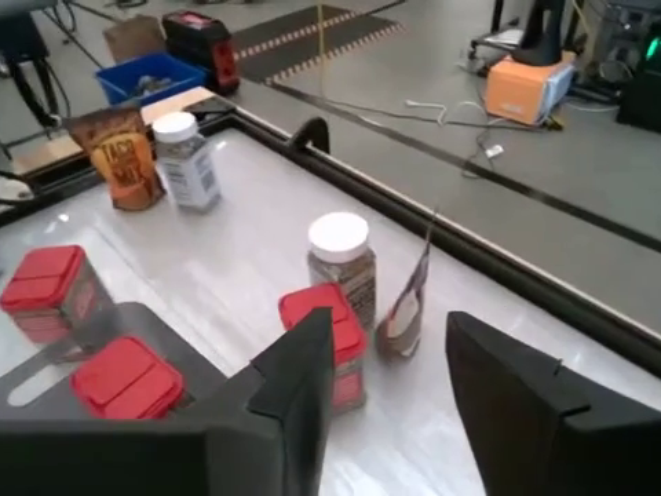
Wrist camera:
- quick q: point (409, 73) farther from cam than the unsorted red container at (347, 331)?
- yes
